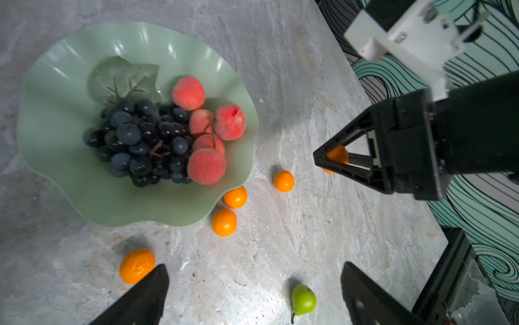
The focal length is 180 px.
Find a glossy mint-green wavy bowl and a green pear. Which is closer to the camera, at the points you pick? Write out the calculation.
Glossy mint-green wavy bowl: pixel (60, 111), depth ≈ 17.7 cm
Green pear: pixel (303, 296), depth ≈ 24.5 cm
Depths: 17.7 < 24.5
Answer: glossy mint-green wavy bowl
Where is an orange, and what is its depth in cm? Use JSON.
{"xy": [137, 264], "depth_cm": 18.4}
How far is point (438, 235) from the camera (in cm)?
43.3
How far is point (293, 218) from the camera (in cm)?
29.9
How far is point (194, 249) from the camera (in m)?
0.23
